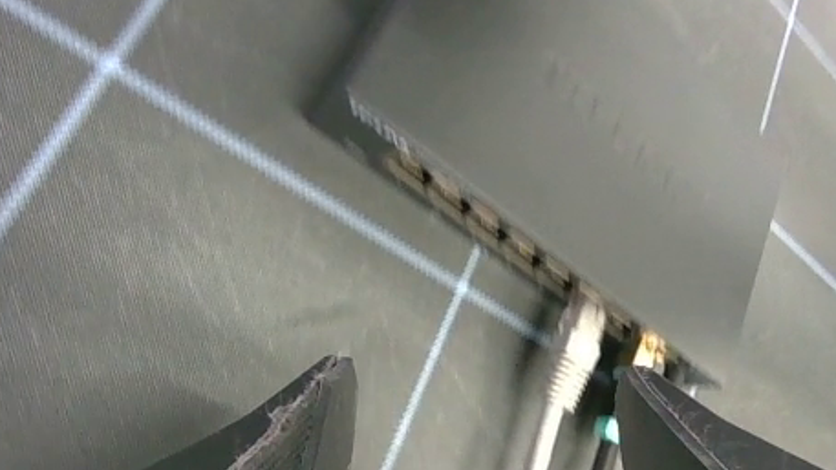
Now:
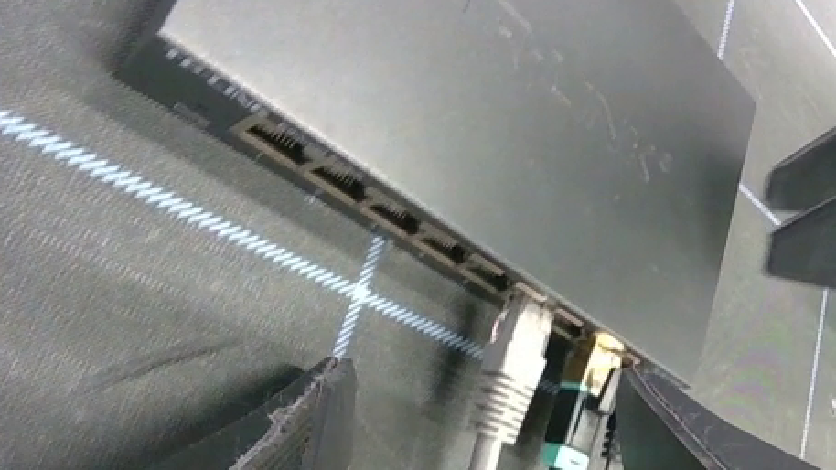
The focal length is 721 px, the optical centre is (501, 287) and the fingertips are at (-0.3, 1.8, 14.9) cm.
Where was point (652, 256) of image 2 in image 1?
[691, 274]
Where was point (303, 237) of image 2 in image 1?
[424, 243]
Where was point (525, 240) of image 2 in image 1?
[589, 253]
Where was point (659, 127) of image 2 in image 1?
[700, 176]
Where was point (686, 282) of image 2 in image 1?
[720, 296]
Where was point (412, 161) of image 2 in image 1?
[505, 187]
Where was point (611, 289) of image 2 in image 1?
[657, 297]
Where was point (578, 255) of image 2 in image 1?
[631, 267]
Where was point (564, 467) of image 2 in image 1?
[612, 437]
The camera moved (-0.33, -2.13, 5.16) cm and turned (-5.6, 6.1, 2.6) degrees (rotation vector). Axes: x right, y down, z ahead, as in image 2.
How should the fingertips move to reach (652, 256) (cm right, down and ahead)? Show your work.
Match in image 1: (691, 274)
Lens distortion: small
Corrected for the turn = (691, 274) rotated by (5.6, -6.1, -2.6) degrees = (610, 197)
Shift in y = 197 - 256 = -59 px
Pixels from centre = 197 - 287 = -90 px
Depth = (focal length * move down - pixels from centre * move ahead) / shift = (721 * (-2.13) - (-90) * 5.16) / (-59) = (-1535.73 - (-464.4)) / (-59) = -1071.33 / (-59) = 18.2 cm
Right of the camera = (x - centre x) * depth / focal length = (652 - 501) * 18.2 / 721 = 3.8 cm
Down from the camera = (y - centre y) * depth / focal length = (256 - 287) * 18.2 / 721 = -0.8 cm
Offset = (right, down, depth) - fingertips = (3.8, -0.8, 18.2) - (-0.3, 1.8, 14.9) = (4.1, -2.6, 3.3) cm
Between the fingers? no
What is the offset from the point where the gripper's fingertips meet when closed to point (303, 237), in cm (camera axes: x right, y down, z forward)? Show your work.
Match in image 1: (424, 243)
Lens distortion: small
Corrected for the turn = (424, 243) rotated by (5.6, -6.1, -2.6) degrees = (340, 176)
Shift in y = 176 - 237 = -61 px
Pixels from centre = 176 - 287 = -111 px
Depth = (focal length * move down - pixels from centre * move ahead) / shift = (721 * (-2.13) - (-111) * 5.16) / (-61) = (-1535.73 - (-572.76)) / (-61) = -962.97 / (-61) = 15.8 cm
Right of the camera = (x - centre x) * depth / focal length = (303 - 501) * 15.8 / 721 = -4.3 cm
Down from the camera = (y - centre y) * depth / focal length = (237 - 287) * 15.8 / 721 = -1.1 cm
Offset = (right, down, depth) - fingertips = (-4.3, -1.1, 15.8) - (-0.3, 1.8, 14.9) = (-4.0, -2.9, 0.9) cm
Between the fingers? no
